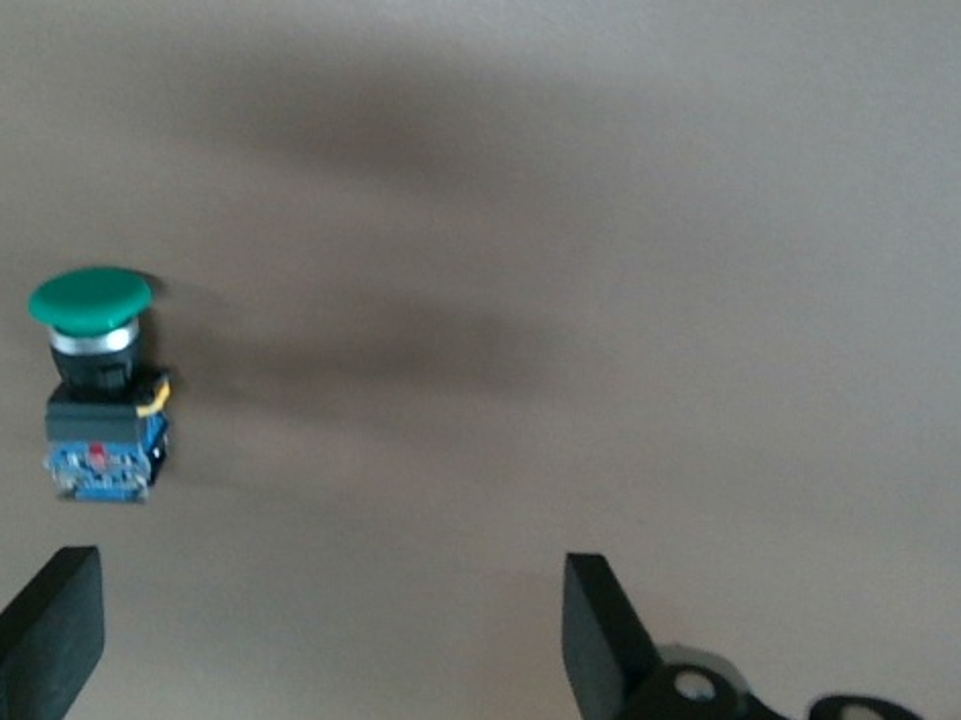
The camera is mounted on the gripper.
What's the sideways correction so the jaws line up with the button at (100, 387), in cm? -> Close to 8.5cm left.
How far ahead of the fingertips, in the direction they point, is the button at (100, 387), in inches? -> Roughly 4.0in ahead of the tips.
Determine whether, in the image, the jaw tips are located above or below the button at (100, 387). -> In the image, the jaw tips are below the button at (100, 387).
